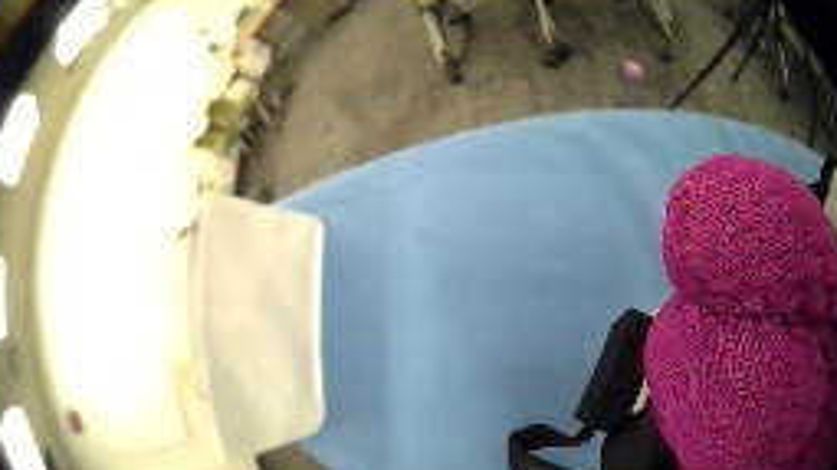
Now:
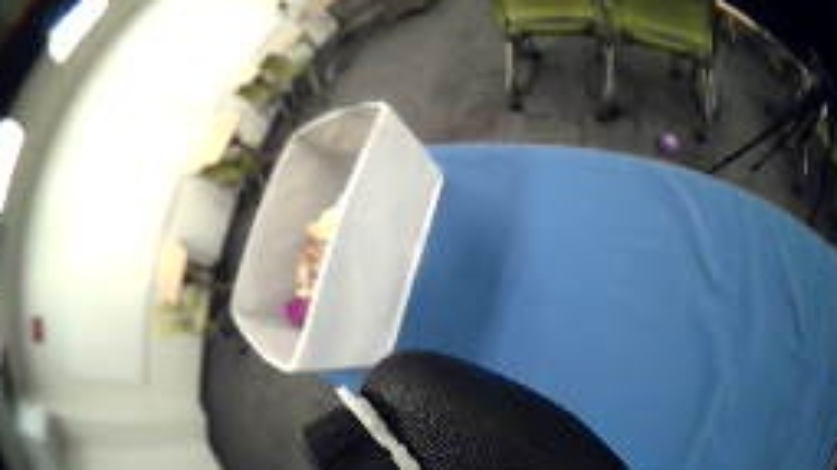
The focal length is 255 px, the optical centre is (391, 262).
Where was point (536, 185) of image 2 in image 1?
[405, 220]
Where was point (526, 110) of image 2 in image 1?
[468, 79]
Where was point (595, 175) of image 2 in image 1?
[478, 184]
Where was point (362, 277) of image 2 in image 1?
[248, 371]
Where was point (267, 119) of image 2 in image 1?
[232, 161]
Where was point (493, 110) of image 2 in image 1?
[435, 90]
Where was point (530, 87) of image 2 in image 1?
[466, 53]
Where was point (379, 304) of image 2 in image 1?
[279, 385]
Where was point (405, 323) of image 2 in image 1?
[321, 390]
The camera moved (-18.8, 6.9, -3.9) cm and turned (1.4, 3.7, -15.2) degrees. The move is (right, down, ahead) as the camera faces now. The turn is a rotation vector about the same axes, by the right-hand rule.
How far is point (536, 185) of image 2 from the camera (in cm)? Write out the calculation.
Match in image 1: (405, 220)
Lens distortion: too large to triangulate
Estimated depth ≈ 30.7 cm
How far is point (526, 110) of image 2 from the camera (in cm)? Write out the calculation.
Match in image 1: (468, 79)
Lens distortion: too large to triangulate
Estimated depth ≈ 106.1 cm
